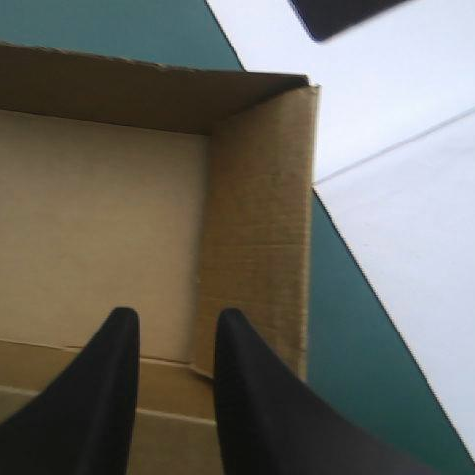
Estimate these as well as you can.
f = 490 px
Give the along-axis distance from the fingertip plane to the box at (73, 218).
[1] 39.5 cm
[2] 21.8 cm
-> [2] 21.8 cm
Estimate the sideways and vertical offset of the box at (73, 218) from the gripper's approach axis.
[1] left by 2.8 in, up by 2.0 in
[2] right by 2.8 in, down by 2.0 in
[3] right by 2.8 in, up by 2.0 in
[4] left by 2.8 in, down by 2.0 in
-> [4] left by 2.8 in, down by 2.0 in
